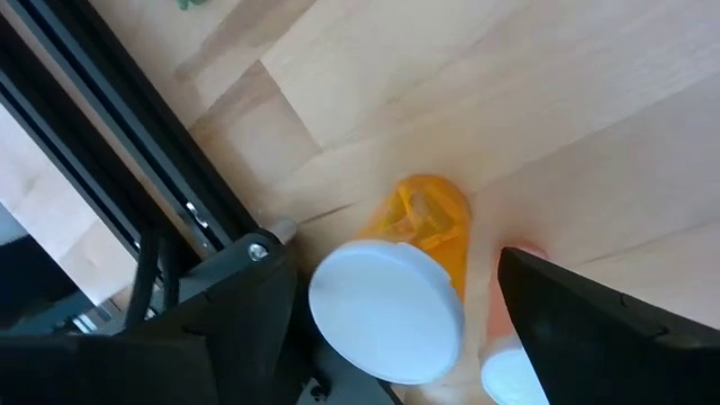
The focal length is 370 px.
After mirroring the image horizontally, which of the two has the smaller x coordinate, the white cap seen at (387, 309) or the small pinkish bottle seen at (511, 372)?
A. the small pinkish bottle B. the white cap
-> A. the small pinkish bottle
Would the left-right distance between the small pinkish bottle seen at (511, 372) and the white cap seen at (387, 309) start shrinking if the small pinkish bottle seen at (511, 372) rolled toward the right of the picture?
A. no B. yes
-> A. no
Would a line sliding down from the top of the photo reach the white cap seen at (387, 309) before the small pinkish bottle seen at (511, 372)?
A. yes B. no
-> A. yes
